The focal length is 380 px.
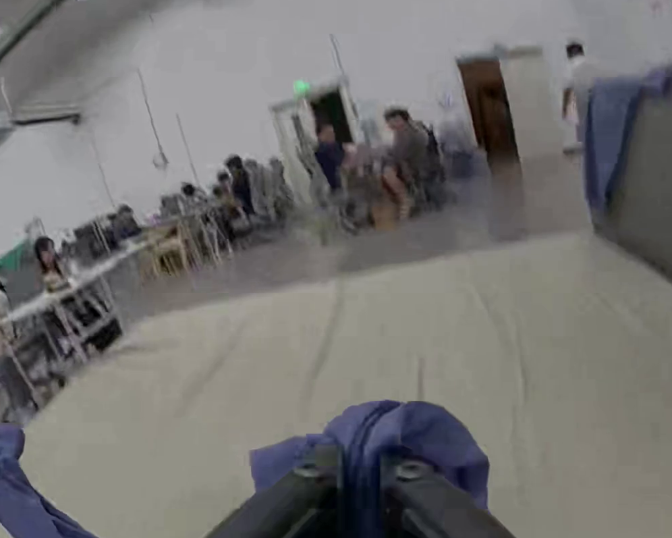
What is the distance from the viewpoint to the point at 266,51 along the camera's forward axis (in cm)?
657.2

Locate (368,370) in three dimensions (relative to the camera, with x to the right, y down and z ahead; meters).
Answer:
(0.071, 0.223, 0.819)

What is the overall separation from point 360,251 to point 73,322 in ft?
8.577

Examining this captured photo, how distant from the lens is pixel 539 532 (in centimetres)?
35.1

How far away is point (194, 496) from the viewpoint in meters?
0.578

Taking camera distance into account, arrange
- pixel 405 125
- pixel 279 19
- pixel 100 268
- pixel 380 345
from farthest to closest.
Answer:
pixel 279 19 → pixel 405 125 → pixel 100 268 → pixel 380 345

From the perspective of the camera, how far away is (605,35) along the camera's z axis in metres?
5.214

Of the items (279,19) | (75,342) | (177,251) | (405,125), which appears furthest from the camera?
(279,19)

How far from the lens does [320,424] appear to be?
69.0cm

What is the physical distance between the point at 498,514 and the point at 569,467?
125 millimetres

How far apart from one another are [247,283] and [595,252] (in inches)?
129.33

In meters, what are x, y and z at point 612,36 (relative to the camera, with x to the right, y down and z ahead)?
(5.143, -4.565, 5.183)

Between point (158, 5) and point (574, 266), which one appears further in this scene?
point (158, 5)

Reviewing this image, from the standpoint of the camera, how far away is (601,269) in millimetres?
909

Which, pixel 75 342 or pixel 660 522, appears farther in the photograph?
pixel 75 342

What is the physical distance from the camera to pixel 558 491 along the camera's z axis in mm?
394

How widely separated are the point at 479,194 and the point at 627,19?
17.655 ft

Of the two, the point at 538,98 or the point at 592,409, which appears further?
the point at 538,98

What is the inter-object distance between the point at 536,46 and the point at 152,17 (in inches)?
302.71

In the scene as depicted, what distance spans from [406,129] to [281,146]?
3.569 m

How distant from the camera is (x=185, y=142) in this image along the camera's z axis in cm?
744.7

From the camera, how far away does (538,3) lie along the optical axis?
5336 mm

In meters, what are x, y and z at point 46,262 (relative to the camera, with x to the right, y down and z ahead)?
(-2.364, -0.087, 2.569)
